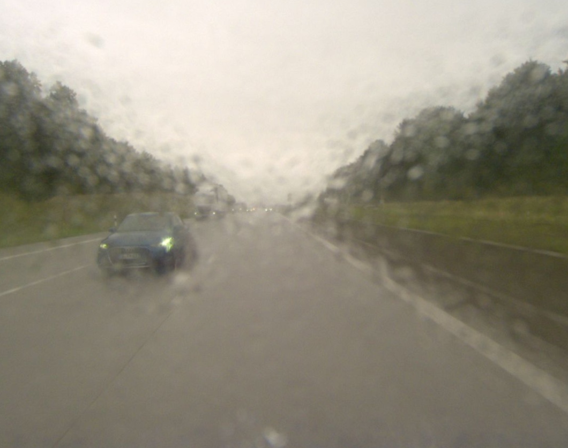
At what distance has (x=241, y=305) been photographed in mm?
8072

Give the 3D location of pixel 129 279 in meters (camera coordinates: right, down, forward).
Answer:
(-3.63, 1.28, 11.23)

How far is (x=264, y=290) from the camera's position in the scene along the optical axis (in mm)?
9367

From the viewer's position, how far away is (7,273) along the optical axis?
13103 millimetres

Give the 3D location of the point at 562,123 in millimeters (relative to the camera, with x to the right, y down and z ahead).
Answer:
(42810, -15611, 76860)

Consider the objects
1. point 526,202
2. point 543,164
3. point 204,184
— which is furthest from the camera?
point 543,164

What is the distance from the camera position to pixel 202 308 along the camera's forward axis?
798cm

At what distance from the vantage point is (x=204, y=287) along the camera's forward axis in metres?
10.1

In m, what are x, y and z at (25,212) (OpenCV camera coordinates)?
(-19.51, -0.89, 35.85)

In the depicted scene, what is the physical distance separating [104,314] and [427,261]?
18.8ft

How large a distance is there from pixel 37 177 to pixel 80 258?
57166 mm

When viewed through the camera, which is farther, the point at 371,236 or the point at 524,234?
the point at 371,236

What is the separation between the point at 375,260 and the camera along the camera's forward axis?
1319 cm

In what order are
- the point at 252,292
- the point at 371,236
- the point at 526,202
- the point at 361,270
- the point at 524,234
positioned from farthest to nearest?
the point at 526,202 > the point at 371,236 > the point at 361,270 > the point at 524,234 > the point at 252,292

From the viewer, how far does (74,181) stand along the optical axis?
69.9 m

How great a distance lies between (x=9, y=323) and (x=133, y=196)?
73333 mm

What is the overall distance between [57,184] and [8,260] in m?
55.3

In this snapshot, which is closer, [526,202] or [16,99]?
[526,202]

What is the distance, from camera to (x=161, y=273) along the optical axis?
12.2 meters

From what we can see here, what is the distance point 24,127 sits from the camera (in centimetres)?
6092

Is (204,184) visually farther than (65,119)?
No

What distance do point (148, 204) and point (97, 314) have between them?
71804mm

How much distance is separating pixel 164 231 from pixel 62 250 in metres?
8.84
